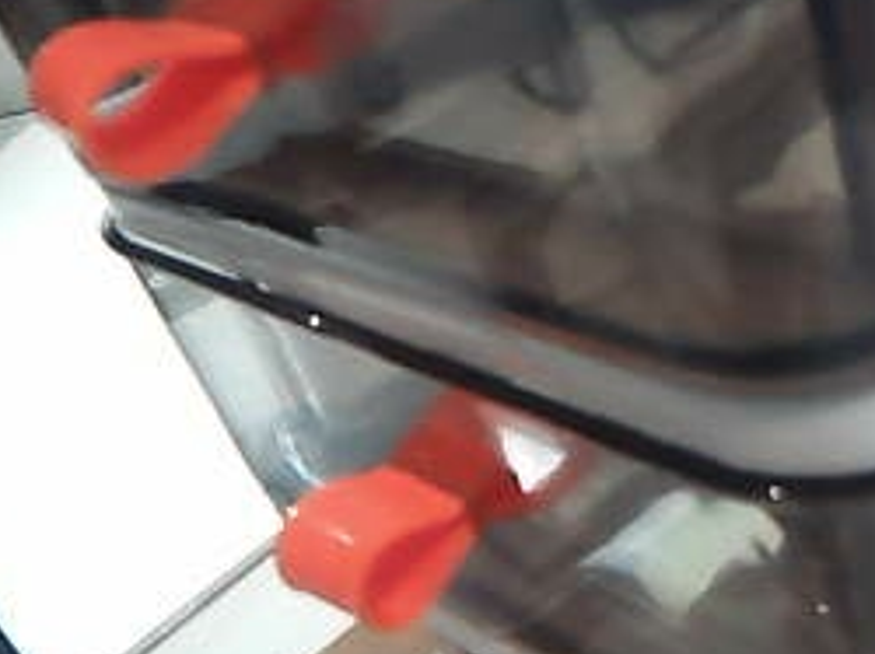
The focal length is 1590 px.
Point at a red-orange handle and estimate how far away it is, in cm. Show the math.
Position in the image: (152, 92)
Endpoints: (31, 97), (248, 106)
Size in pixels = √((248 - 31)² + (106 - 97)²) = 217 px
Actual size ≈ 1.8 cm
Depth = focal length × actual size / size in pixels = 1590 × 1.8 / 217 = 13.2 cm
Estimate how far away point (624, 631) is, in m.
0.155
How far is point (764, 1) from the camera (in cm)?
9.3
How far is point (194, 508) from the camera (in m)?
0.517
